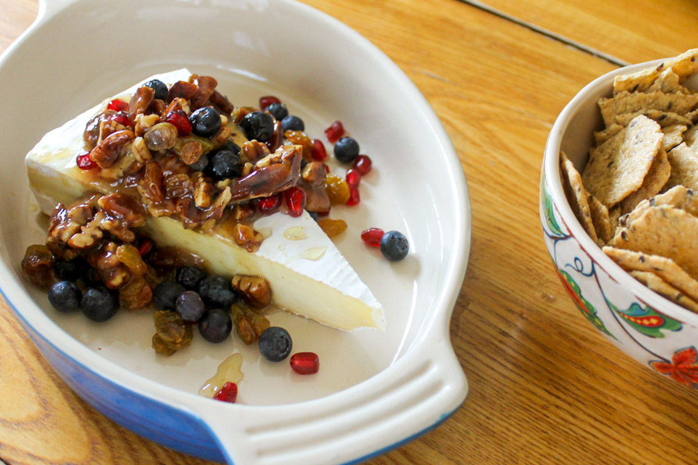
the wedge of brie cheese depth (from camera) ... 14.0 in.
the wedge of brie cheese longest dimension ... 6.1 in.
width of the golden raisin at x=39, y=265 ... 0.5 in.
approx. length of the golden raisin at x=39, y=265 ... 0.7 in.
